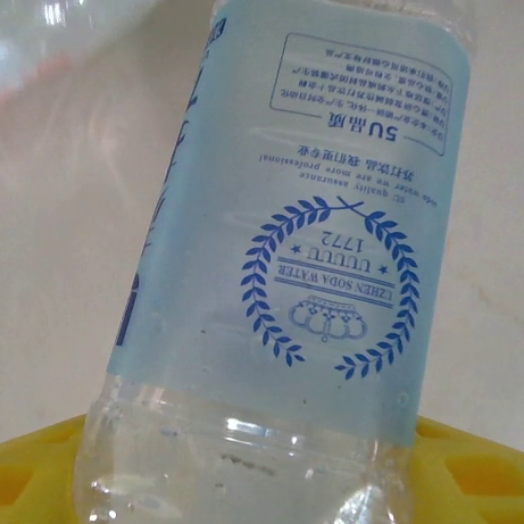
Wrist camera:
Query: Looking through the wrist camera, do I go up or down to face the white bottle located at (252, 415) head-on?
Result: Direction: up.
